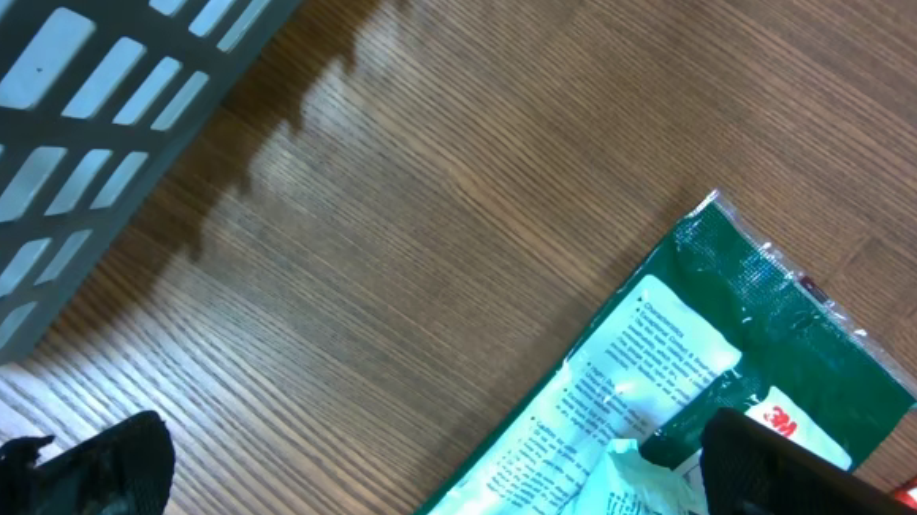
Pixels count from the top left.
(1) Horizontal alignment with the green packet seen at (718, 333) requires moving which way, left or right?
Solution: right
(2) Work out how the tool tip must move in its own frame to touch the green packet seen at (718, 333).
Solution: 0.120 m right; 0.055 m down; 0.114 m forward
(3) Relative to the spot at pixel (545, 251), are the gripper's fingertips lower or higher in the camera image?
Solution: lower
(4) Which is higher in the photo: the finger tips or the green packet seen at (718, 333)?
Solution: the green packet seen at (718, 333)
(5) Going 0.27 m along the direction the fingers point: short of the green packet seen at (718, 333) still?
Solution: no
